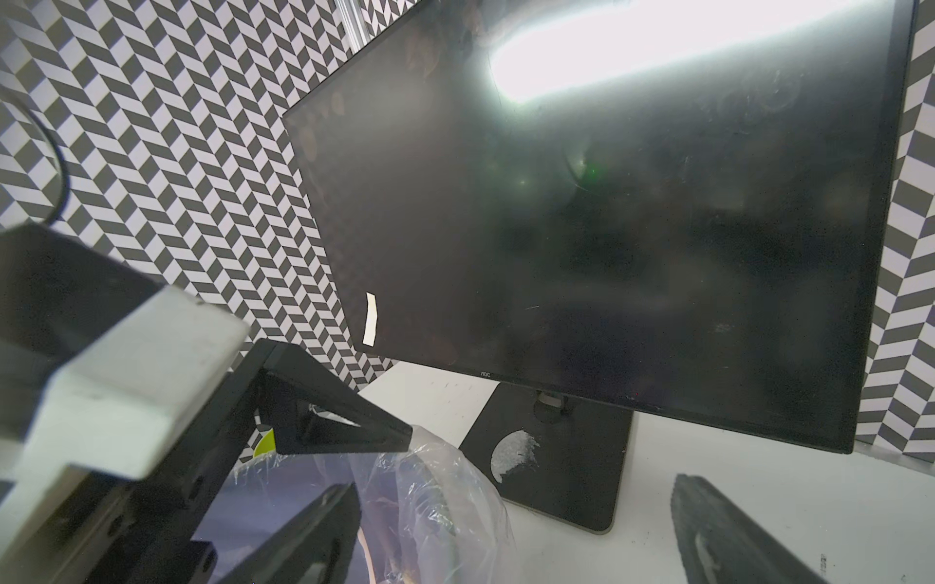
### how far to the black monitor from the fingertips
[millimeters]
207 mm

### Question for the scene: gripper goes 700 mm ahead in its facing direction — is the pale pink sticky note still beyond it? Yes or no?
No

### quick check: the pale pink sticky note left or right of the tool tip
Left

